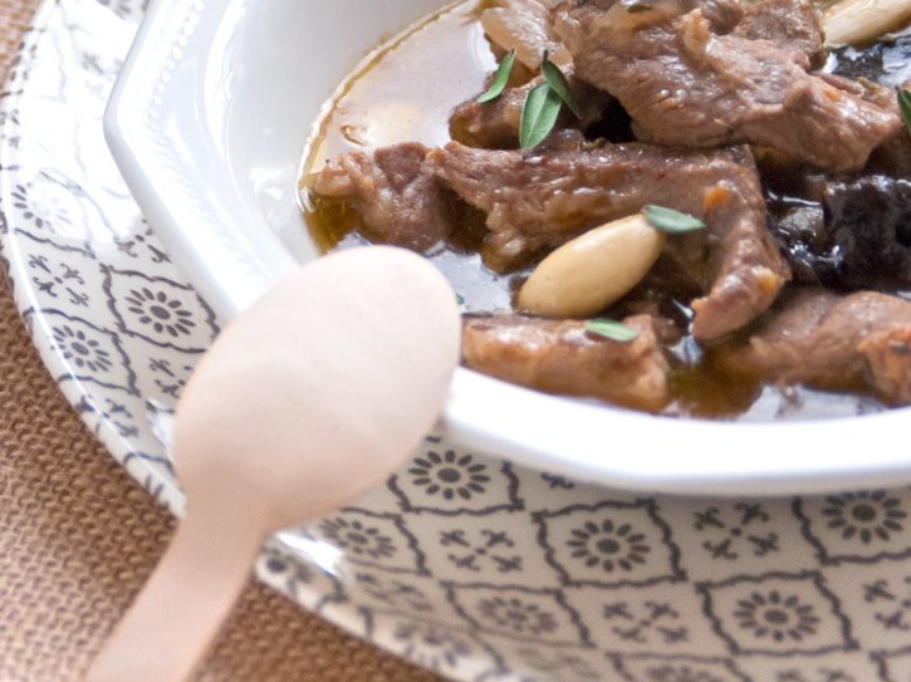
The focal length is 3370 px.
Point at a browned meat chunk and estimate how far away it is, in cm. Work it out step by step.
Pixel: (626, 187)
Edges: (432, 165), (779, 255)
Span in the image = sqrt((779 - 432)^2 + (255 - 165)^2) = 358 px
True span: about 5.0 cm
Distance = focal length * true span / span in the image = 3370 * 5.0 / 358 = 47.1 cm
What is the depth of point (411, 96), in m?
0.51
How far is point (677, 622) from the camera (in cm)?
43.6
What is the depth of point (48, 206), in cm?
49.2
